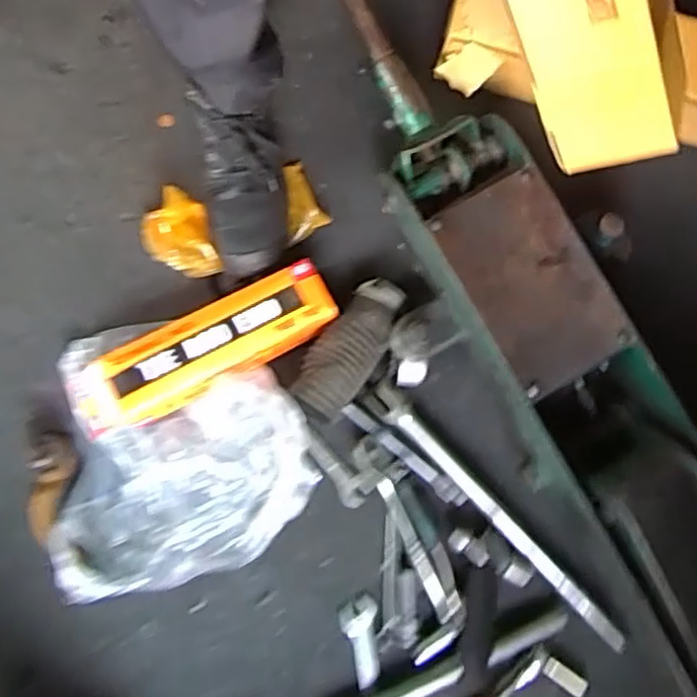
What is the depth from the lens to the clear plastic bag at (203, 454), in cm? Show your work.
Opposite edges: (161, 321), (161, 590)
Actual size across the view ~ 32.2 cm
Size in the image = 590 - 321 = 269 px
Focal length ~ 680 px
Distance from the camera = focal length * actual size / size in the image = 680 * 32.2 / 269 = 81.4 cm
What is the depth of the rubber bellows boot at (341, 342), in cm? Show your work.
Opposite edges: (392, 283), (307, 412)
Actual size across the view ~ 18.6 cm
Size in the image = sqrt((392 - 307)**2 + (412 - 283)**2) = 154 px
Distance from the camera = focal length * actual size / size in the image = 680 * 18.6 / 154 = 82.1 cm
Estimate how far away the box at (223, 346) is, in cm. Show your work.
Opposite edges: (78, 410), (330, 292)
Actual size across the view ~ 33.6 cm
Size in the image = sqrt((330 - 78)**2 + (410 - 292)**2) = 278 px
Distance from the camera = focal length * actual size / size in the image = 680 * 33.6 / 278 = 82.2 cm
